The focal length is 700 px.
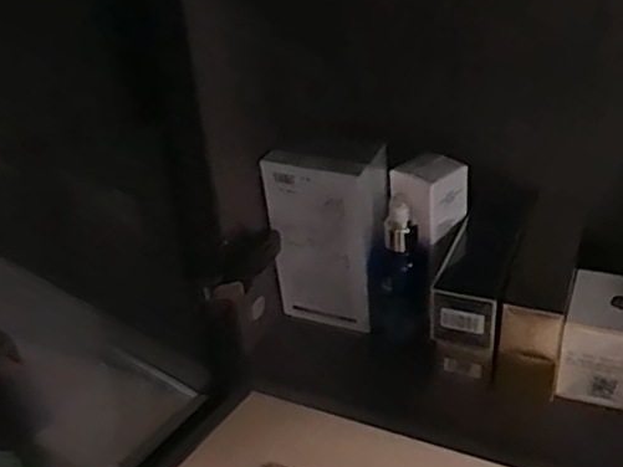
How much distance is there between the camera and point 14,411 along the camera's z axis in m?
1.42

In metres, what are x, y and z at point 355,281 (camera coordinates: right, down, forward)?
(0.040, 0.043, 0.635)

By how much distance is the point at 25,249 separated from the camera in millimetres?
1308

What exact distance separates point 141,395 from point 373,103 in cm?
94.1

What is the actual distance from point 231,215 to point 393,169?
148 millimetres

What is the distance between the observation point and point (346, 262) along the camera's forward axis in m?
0.63

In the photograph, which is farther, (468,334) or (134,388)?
(134,388)

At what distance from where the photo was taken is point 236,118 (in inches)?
21.60

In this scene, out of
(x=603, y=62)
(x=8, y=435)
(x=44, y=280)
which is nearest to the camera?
(x=603, y=62)

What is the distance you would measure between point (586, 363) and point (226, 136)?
0.33 meters

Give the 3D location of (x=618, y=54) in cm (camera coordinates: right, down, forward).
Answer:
(27.0, -15.9, 59.5)

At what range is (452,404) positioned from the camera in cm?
58.5

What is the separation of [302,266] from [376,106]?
0.16 m

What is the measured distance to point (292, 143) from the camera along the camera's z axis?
24.52 inches

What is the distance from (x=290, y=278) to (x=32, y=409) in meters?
0.95

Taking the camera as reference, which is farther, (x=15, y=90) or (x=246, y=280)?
(x=15, y=90)

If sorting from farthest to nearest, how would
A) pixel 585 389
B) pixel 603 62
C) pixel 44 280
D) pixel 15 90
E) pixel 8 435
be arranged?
pixel 8 435, pixel 44 280, pixel 15 90, pixel 603 62, pixel 585 389

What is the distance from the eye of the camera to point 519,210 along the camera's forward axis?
673 mm

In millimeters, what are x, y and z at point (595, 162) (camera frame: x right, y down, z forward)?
(268, -68, 641)

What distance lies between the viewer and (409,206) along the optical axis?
0.58 metres

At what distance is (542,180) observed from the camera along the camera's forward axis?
659 millimetres

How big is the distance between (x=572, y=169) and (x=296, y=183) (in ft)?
0.88

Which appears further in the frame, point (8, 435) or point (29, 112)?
point (8, 435)
